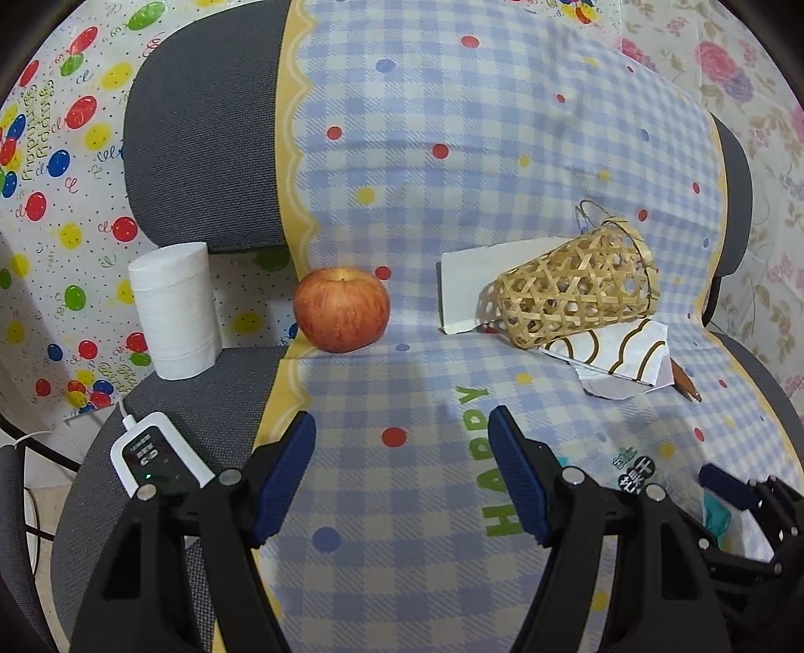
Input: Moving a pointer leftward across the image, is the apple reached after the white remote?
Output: No.
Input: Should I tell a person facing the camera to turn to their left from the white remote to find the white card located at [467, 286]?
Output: Yes.
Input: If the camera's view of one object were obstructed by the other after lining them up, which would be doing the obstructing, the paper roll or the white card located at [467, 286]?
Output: The paper roll.
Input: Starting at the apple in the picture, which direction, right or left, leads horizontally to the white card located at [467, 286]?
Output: Right.
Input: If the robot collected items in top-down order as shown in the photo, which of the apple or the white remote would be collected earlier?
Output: The apple.
